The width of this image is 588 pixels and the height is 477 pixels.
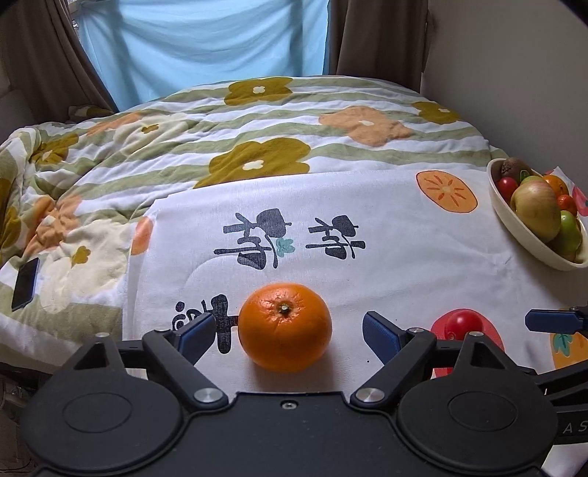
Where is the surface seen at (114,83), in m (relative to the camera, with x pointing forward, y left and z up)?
(1.034, 0.945, 0.922)

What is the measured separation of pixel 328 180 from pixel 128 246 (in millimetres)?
413

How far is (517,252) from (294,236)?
0.254m

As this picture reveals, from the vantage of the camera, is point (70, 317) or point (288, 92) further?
point (288, 92)

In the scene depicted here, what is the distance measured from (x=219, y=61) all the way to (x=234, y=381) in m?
1.492

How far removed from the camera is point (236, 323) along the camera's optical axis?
19.3cm

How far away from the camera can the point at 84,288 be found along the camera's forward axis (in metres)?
0.408

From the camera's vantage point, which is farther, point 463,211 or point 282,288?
point 463,211

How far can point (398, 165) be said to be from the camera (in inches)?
25.05

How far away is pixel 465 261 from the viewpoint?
0.225 m

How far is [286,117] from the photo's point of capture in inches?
30.73

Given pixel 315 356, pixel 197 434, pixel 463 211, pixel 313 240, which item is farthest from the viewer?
pixel 463 211

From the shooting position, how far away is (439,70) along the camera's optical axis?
3.274 feet

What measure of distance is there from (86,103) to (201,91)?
76.5 centimetres

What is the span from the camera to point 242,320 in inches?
6.16

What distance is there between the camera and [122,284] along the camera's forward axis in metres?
0.415

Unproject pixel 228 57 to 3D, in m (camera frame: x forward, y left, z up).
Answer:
(1.127, 0.318, 1.022)
